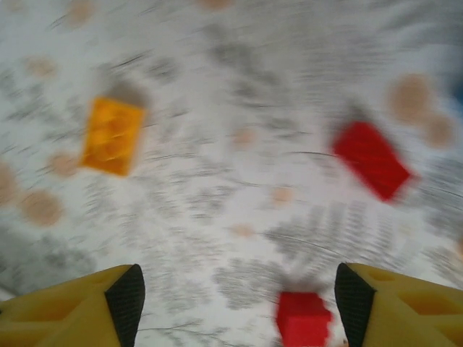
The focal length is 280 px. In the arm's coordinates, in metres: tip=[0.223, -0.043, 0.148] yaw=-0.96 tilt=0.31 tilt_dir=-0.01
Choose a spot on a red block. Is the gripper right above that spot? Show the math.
Red block: at (302, 317)
Where the gripper would land: (207, 184)
Gap right in the image: about 0.071 m
Gap up in the image: about -0.108 m
Image right, in the arm's axes = (cos(yaw), sin(yaw)) = (cos(-0.96), sin(-0.96)) = (0.574, -0.819)
Image up, in the arm's axes = (-sin(yaw), cos(yaw)) = (0.819, 0.574)
Move = gap right * image right + gap up * image up = 0.071 * (0.574, -0.819) + (-0.108) * (0.819, 0.574) = (-0.048, -0.120) m
Target = tip + move = (0.223, -0.043) + (-0.048, -0.120) = (0.175, -0.163) m
Length of the move = sqrt((-0.048)^2 + (-0.120)^2) = 0.129 m
Lined up (within 0.02 m)? 0.129 >= 0.02, so no
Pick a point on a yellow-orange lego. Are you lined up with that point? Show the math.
Yellow-orange lego: at (114, 124)
Where the gripper would land: (207, 184)
Gap right in the image: about -0.060 m
Gap up in the image: about 0.050 m
Image right, in the arm's axes = (cos(yaw), sin(yaw)) = (cos(-0.96), sin(-0.96)) = (0.574, -0.819)
Image up, in the arm's axes = (-sin(yaw), cos(yaw)) = (0.819, 0.574)
Move = gap right * image right + gap up * image up = -0.060 * (0.574, -0.819) + 0.050 * (0.819, 0.574) = (0.007, 0.078) m
Target = tip + move = (0.223, -0.043) + (0.007, 0.078) = (0.230, 0.035) m
Length of the move = sqrt(0.007^2 + 0.078^2) = 0.078 m
Lined up (within 0.02 m)? 0.078 >= 0.02, so no
